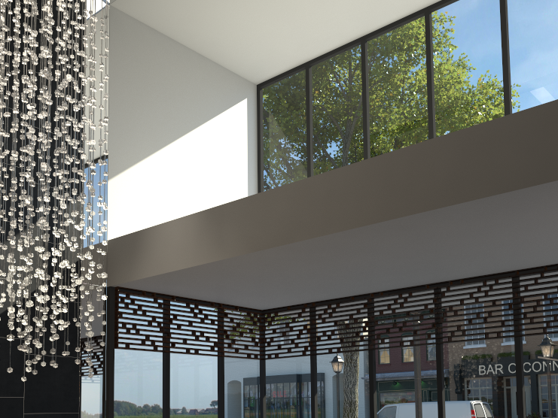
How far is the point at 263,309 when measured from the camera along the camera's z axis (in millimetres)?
8415

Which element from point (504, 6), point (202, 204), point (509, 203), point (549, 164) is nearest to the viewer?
point (549, 164)

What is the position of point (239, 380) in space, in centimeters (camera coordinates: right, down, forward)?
(-52, 213, 802)

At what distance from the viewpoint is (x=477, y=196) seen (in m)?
4.29

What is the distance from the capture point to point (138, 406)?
6.84m

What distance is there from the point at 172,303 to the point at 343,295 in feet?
6.51

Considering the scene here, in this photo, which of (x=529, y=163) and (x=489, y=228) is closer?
(x=529, y=163)

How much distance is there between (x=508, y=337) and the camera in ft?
20.3

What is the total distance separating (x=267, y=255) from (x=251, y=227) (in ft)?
0.89

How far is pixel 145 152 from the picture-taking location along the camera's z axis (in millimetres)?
7787

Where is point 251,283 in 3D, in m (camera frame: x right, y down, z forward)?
(-0.28, 0.76, 6.80)

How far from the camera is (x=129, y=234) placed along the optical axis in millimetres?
6844

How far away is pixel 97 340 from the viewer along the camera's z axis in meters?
6.69

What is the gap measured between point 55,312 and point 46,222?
0.69 meters

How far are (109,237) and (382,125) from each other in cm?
336

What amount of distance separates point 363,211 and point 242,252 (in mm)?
1271

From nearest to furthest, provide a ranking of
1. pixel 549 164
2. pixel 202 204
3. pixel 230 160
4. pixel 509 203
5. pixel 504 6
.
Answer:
pixel 549 164 < pixel 509 203 < pixel 504 6 < pixel 202 204 < pixel 230 160

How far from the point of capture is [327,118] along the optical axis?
8.55 m

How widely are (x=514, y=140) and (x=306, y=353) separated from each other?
4.43 metres

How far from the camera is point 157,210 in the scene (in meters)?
7.71

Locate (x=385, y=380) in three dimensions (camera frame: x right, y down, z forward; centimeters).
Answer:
(120, 189, 704)
